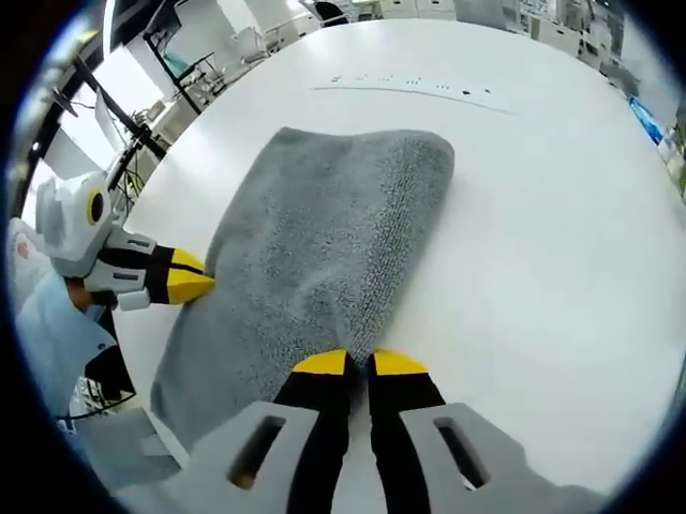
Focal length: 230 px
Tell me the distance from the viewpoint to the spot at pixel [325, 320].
12.2 cm
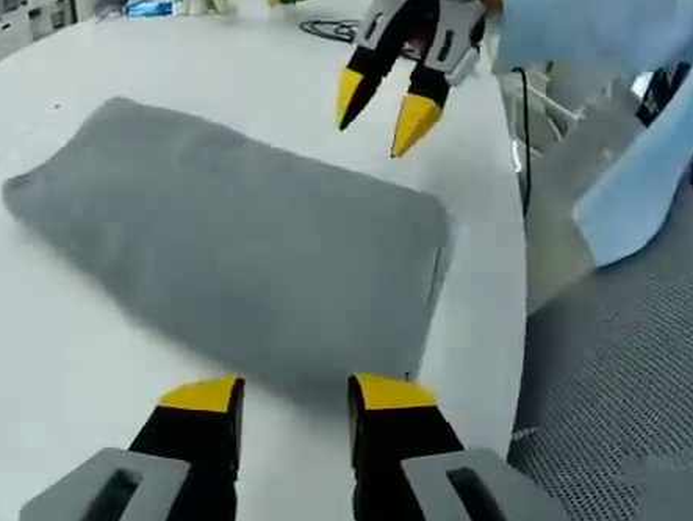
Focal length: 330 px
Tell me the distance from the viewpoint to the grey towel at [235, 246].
22.3 cm
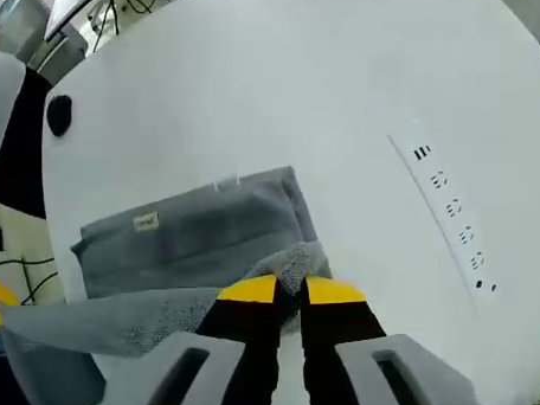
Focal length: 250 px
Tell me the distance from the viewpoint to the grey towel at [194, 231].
28.6 cm
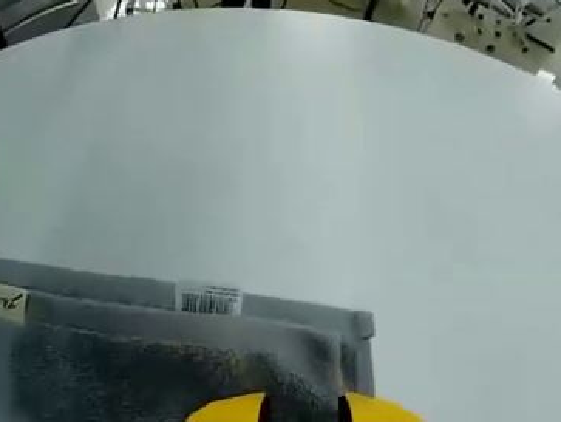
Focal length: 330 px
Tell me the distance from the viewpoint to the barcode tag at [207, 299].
14.6 cm
